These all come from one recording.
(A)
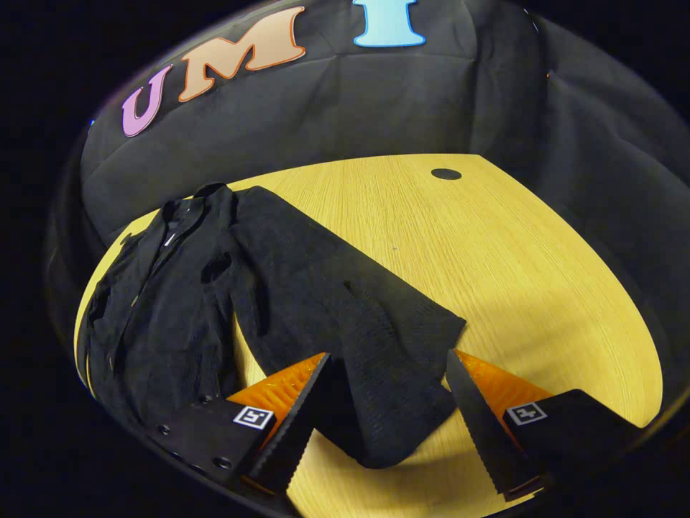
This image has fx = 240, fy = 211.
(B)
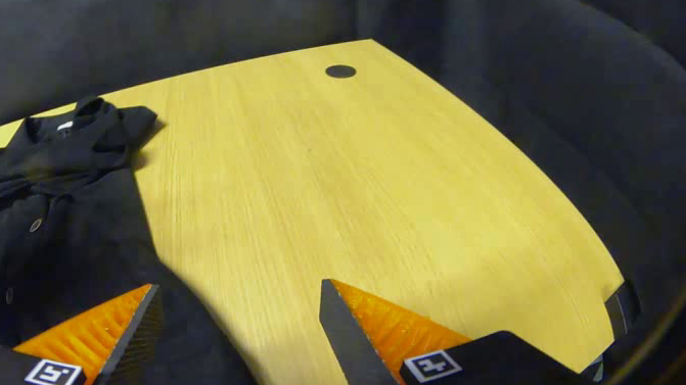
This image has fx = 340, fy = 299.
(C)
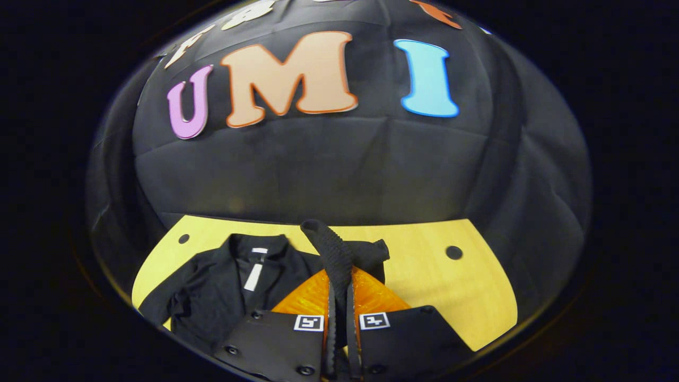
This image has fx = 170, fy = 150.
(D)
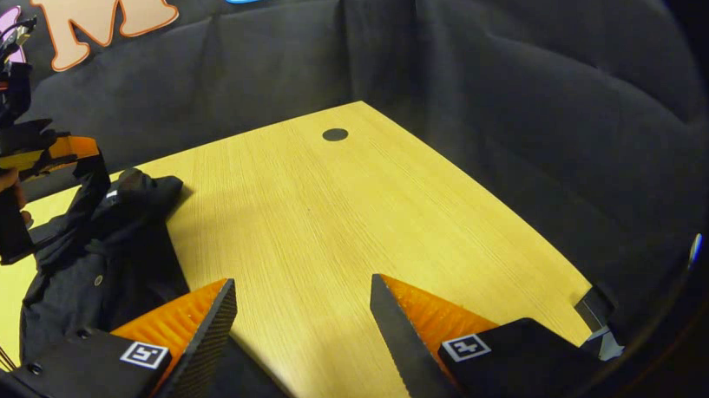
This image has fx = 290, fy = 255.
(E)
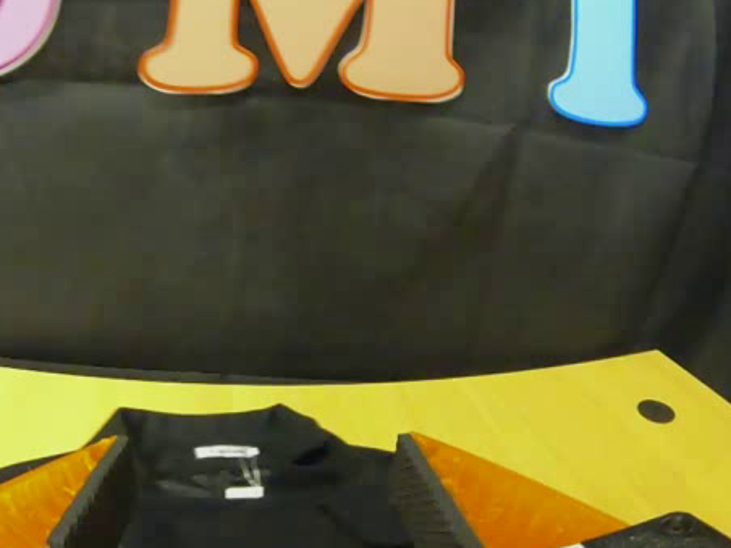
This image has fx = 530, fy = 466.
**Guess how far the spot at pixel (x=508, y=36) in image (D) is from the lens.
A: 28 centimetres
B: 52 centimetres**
B

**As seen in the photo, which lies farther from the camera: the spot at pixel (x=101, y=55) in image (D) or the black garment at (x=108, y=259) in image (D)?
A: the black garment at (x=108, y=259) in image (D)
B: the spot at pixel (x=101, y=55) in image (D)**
B

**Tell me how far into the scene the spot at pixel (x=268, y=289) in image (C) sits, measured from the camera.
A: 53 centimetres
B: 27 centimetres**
B

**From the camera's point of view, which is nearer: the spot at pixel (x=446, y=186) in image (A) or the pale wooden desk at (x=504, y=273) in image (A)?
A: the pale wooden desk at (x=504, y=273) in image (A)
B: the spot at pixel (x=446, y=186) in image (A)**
A

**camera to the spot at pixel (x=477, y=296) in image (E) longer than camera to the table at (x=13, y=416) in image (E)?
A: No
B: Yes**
B

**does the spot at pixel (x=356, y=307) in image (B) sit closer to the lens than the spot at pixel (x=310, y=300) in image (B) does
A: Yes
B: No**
A

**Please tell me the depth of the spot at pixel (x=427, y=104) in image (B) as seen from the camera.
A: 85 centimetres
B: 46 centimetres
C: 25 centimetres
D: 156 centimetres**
B

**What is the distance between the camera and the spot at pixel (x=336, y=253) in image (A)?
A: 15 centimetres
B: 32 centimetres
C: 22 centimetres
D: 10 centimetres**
C

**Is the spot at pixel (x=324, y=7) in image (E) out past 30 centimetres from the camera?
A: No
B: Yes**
B

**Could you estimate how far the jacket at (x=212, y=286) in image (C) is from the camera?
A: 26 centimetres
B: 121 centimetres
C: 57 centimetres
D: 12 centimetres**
A

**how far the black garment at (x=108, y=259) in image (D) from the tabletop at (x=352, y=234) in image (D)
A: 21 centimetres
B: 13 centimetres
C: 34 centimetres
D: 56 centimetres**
C

